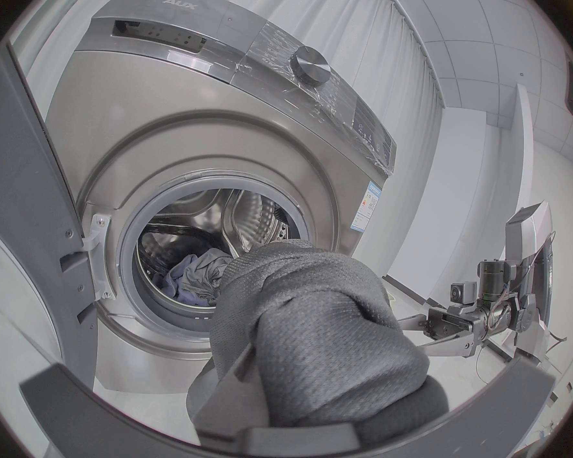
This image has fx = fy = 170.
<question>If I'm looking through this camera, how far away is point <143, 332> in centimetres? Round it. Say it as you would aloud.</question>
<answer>twenty-one centimetres</answer>
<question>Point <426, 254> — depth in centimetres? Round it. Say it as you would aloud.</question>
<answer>one hundred seventy-eight centimetres</answer>
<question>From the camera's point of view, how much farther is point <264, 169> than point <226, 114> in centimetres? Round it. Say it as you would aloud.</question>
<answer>six centimetres</answer>
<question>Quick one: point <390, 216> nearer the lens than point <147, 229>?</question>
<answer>nope</answer>
